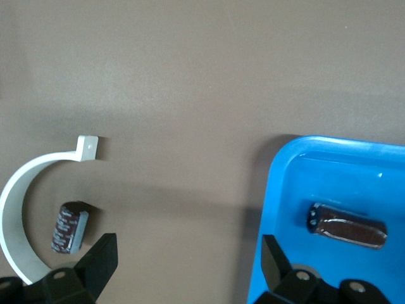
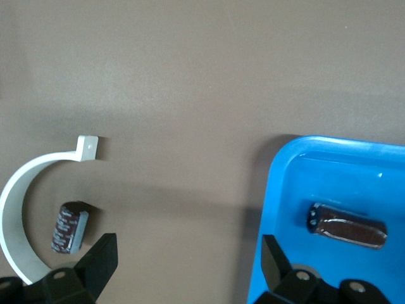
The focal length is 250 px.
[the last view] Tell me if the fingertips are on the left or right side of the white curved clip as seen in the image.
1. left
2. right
2

